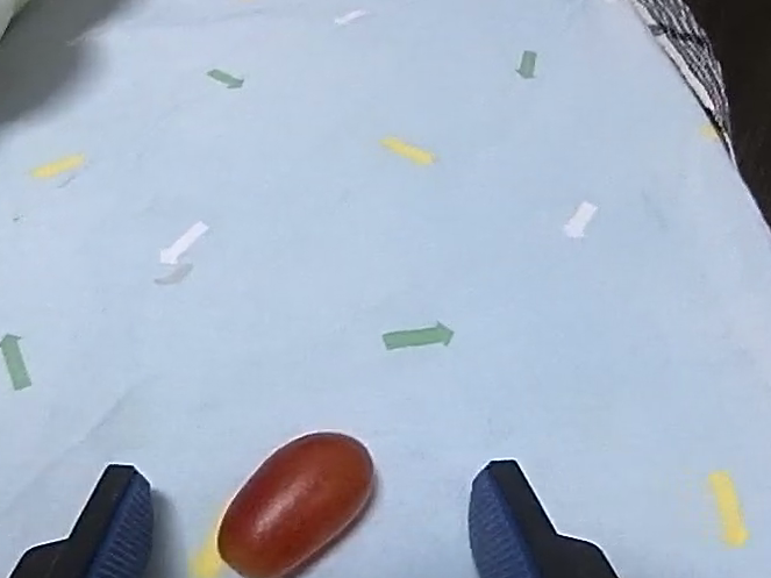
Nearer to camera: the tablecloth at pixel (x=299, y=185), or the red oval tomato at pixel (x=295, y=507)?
The red oval tomato.
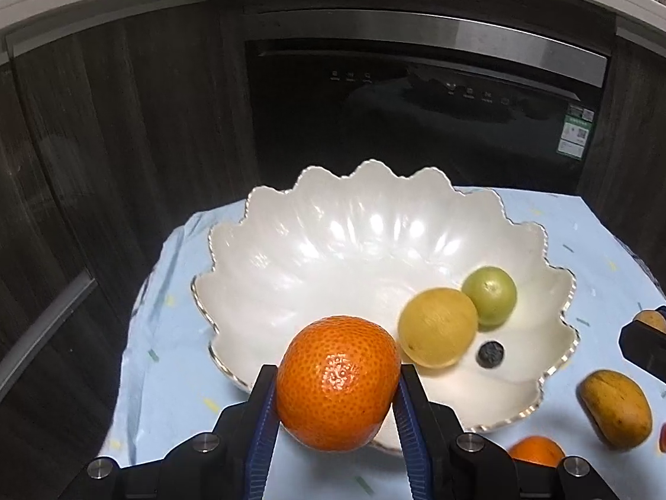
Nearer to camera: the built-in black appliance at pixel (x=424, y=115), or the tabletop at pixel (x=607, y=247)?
The tabletop.
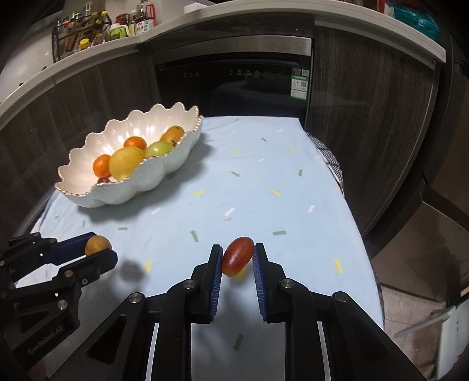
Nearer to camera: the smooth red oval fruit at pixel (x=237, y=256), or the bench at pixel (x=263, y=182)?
The smooth red oval fruit.
